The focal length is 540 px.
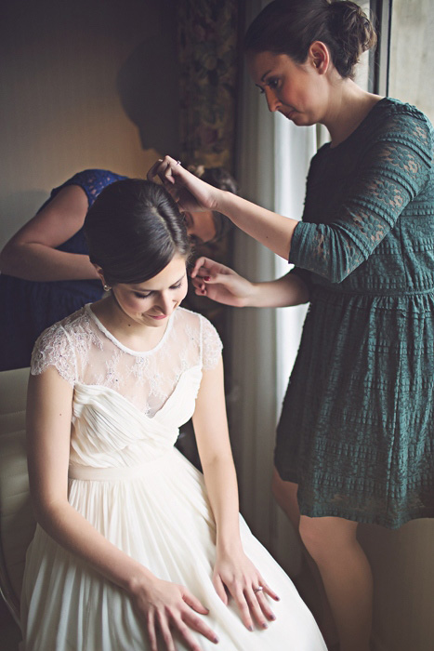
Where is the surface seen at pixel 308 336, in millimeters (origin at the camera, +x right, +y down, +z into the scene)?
(235, 28, 1380)

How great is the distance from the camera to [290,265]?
185 cm

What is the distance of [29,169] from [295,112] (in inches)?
30.0

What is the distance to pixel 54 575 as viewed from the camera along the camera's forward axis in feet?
3.47

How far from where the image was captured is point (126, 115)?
1674 mm

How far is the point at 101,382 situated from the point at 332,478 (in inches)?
23.2

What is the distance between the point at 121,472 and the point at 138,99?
1.17 m

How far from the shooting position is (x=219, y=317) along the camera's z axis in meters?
2.16

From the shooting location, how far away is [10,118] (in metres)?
1.45

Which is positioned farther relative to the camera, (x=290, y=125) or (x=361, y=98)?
(x=290, y=125)

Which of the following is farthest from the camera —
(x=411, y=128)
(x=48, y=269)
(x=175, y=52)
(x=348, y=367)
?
(x=175, y=52)

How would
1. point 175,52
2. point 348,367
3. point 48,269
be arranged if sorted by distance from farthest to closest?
point 175,52, point 48,269, point 348,367

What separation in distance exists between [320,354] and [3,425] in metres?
0.79

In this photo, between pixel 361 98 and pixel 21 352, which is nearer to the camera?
pixel 361 98

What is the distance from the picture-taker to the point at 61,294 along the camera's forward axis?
153 centimetres

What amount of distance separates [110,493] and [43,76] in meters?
1.13

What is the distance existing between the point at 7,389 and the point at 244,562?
0.69 meters

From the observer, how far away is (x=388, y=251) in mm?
1142

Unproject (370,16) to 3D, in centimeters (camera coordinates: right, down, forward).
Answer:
(44, -89, 155)

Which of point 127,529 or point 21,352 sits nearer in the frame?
point 127,529

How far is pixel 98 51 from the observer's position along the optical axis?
1.58 metres

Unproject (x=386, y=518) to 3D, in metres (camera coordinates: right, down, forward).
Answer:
(0.39, 0.45, 1.24)

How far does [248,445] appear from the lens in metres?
2.08
